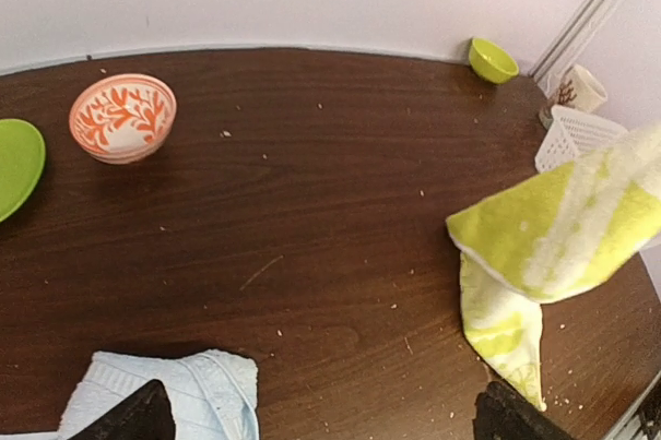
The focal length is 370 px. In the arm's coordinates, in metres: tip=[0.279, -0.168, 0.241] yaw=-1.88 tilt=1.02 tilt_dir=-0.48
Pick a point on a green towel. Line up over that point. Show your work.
Green towel: at (545, 239)
Where the gripper would land: (257, 419)
Gap right in the picture ≈ 0.214 m
Gap up in the picture ≈ 0.127 m
Picture right, in the arm's axes = (cos(yaw), sin(yaw)) = (cos(-1.88), sin(-1.88)) = (-0.304, -0.953)
Picture up, in the arm's axes = (-sin(yaw), cos(yaw)) = (0.953, -0.304)
Move = gap right * picture right + gap up * picture up = 0.214 * (-0.304, -0.953) + 0.127 * (0.953, -0.304) = (0.056, -0.243) m
Target = tip + move = (0.279, -0.168) + (0.056, -0.243) = (0.335, -0.411) m
Distance to move = sqrt(0.056^2 + (-0.243)^2) = 0.249 m
Lined up before moving (within 0.02 m)? 0.249 >= 0.02, so no
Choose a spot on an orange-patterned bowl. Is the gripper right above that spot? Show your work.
Orange-patterned bowl: at (122, 116)
Where the gripper would land: (257, 419)
Gap right in the picture ≈ -0.186 m
Gap up in the picture ≈ 0.290 m
Picture right, in the arm's axes = (cos(yaw), sin(yaw)) = (cos(-1.88), sin(-1.88)) = (-0.304, -0.953)
Picture up, in the arm's axes = (-sin(yaw), cos(yaw)) = (0.953, -0.304)
Move = gap right * picture right + gap up * picture up = -0.186 * (-0.304, -0.953) + 0.290 * (0.953, -0.304) = (0.333, 0.089) m
Target = tip + move = (0.279, -0.168) + (0.333, 0.089) = (0.612, -0.079) m
Distance to move = sqrt(0.333^2 + 0.089^2) = 0.345 m
Lined up (within 0.02 m)? 0.345 >= 0.02, so no
